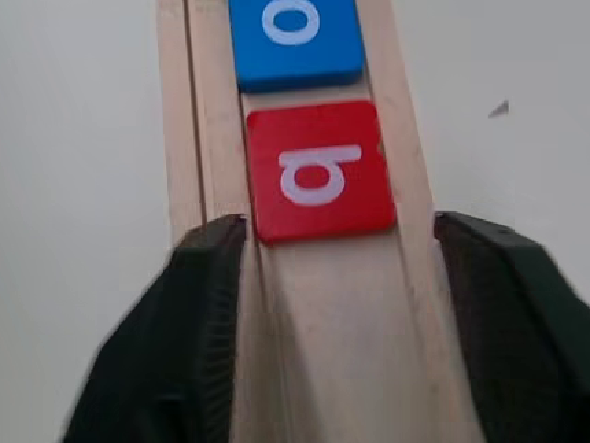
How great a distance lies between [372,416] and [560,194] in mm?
66

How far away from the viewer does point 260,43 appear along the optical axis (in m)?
0.118

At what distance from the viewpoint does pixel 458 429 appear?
4.20 inches

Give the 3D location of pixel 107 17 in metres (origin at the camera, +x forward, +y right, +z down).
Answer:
(0.129, -0.046, -0.050)

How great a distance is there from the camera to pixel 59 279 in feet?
0.387

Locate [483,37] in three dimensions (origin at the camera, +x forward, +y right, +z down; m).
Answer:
(0.131, 0.047, -0.045)

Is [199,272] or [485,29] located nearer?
[199,272]

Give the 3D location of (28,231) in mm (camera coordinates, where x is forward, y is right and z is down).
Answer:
(120, -59, 2)

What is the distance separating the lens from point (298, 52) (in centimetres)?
11.7

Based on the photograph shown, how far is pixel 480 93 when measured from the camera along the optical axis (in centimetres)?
12.8

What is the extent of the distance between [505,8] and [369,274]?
3.05 inches

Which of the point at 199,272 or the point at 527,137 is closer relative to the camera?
the point at 199,272

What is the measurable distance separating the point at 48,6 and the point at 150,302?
0.301 feet

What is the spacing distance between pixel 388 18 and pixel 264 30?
30 millimetres

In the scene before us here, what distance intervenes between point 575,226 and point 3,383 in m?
0.129

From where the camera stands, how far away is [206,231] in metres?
0.107

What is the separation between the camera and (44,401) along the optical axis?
11.4 centimetres

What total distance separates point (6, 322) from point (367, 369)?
0.077 metres

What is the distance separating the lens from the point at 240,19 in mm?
119

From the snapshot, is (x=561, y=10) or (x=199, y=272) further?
(x=561, y=10)

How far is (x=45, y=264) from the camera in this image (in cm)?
11.9
